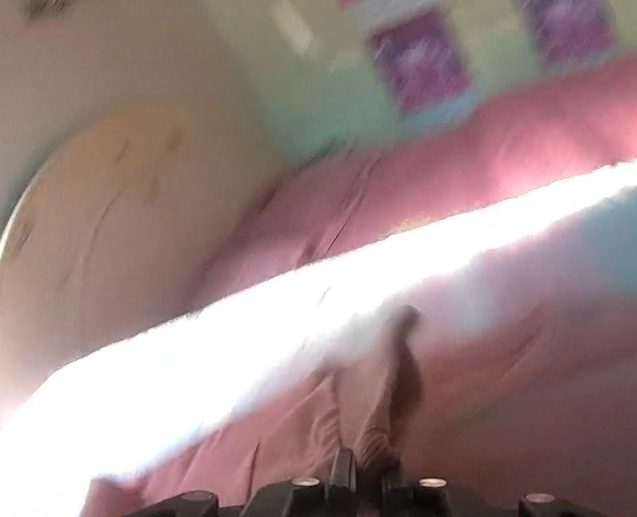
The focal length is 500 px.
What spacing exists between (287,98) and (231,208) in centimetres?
92.0

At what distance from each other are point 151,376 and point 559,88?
154.5 centimetres

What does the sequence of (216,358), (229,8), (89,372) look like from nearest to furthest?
(216,358), (89,372), (229,8)

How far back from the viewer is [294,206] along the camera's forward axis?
5.719 feet

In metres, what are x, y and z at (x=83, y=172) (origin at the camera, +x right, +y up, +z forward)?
(-0.623, 0.248, 1.218)

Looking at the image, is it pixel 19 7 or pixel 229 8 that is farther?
pixel 229 8

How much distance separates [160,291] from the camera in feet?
4.40

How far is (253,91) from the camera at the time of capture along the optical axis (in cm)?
246.4

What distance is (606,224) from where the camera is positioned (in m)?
0.35

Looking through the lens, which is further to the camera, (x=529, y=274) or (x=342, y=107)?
(x=342, y=107)

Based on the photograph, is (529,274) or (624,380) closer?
(624,380)

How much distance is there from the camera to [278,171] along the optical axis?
235.7 centimetres

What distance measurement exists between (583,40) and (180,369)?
2507mm

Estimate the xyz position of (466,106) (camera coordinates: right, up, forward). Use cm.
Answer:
(72.0, 79.2, 237.8)

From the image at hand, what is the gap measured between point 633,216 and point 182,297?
1.27 meters

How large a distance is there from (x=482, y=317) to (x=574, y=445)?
140 millimetres

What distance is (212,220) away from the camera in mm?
1698

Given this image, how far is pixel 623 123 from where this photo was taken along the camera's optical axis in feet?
3.38

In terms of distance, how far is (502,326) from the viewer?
32.0 cm

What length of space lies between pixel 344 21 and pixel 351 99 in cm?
41.1

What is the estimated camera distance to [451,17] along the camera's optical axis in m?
2.20

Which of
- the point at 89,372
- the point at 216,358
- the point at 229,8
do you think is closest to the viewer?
the point at 216,358

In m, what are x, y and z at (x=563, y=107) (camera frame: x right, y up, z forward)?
(0.698, 0.478, 1.311)
